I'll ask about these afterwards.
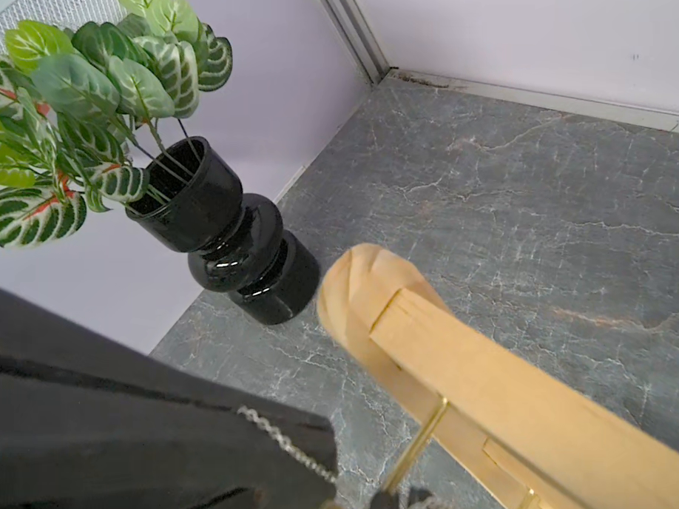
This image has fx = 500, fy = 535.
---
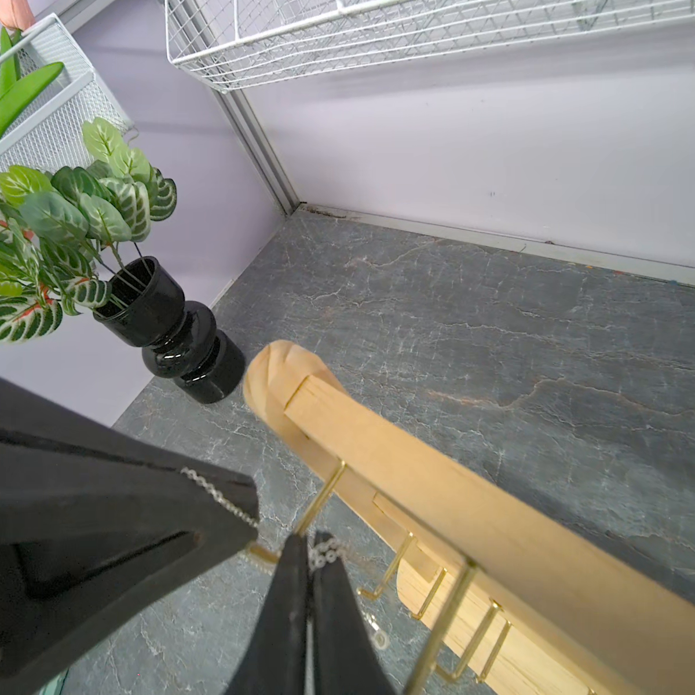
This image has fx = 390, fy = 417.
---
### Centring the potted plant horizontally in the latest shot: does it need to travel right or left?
right

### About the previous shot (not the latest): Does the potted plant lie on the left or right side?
left

